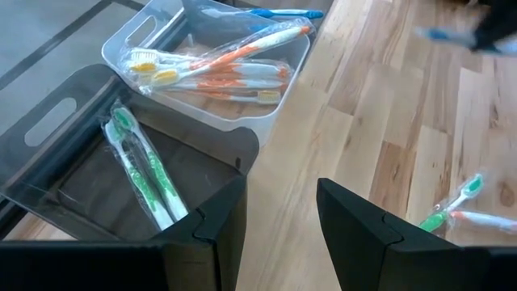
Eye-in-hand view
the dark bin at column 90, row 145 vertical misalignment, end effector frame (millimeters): down: 42
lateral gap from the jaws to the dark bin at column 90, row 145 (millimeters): left: 202
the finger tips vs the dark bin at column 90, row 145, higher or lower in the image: lower
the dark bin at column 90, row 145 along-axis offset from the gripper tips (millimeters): 177
